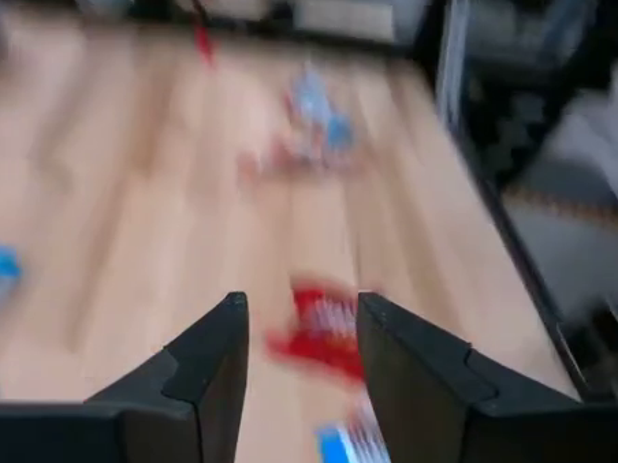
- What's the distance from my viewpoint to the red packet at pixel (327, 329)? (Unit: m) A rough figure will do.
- 0.28 m
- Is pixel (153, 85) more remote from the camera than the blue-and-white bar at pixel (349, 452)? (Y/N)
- Y
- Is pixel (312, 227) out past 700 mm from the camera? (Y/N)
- N
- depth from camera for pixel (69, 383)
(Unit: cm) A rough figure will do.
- 23 cm
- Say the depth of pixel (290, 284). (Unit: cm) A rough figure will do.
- 31 cm
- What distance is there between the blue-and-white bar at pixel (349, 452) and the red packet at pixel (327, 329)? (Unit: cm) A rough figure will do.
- 7 cm
